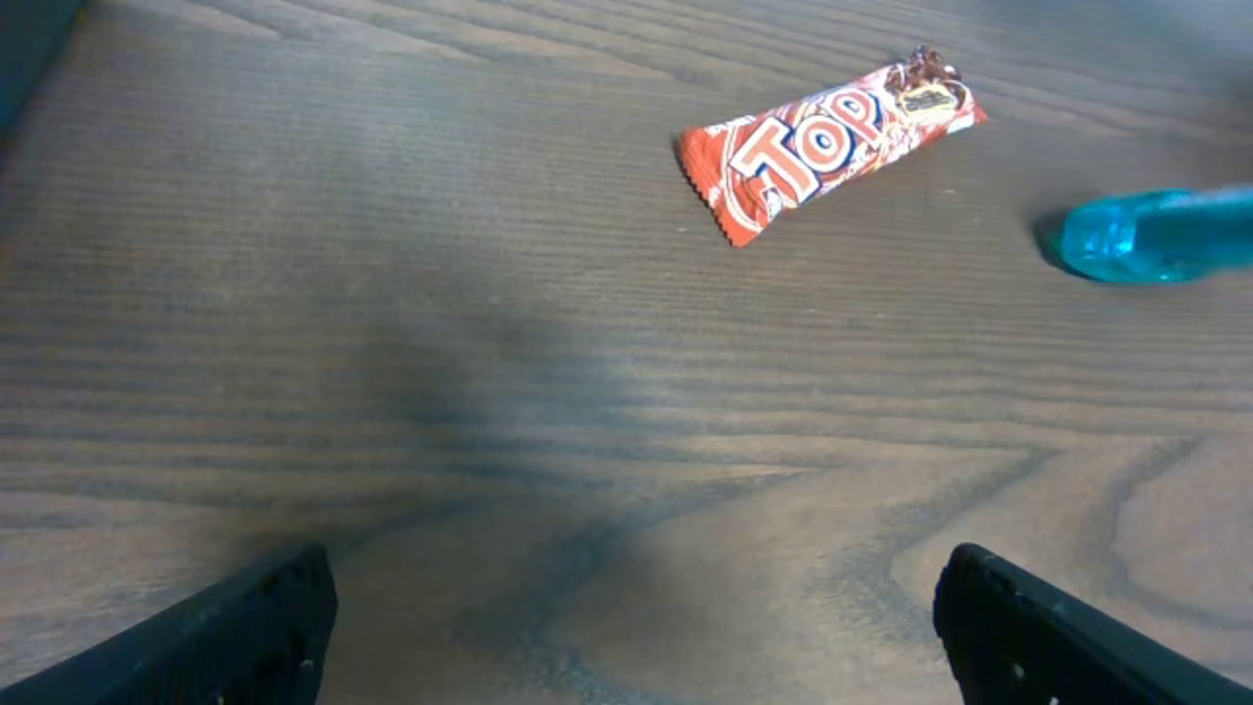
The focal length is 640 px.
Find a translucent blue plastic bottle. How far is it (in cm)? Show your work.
Pixel: (1160, 235)
Endpoints: (1148, 193), (1151, 283)
Size in pixels = sqrt((1151 - 1148)^2 + (283 - 193)^2) = 90 px
Actual size: about 4.0 cm
Distance = focal length * actual size / size in pixels = 640 * 4.0 / 90 = 28.4 cm
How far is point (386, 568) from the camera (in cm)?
16.8
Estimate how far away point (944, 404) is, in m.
0.24
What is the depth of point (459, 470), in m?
0.18
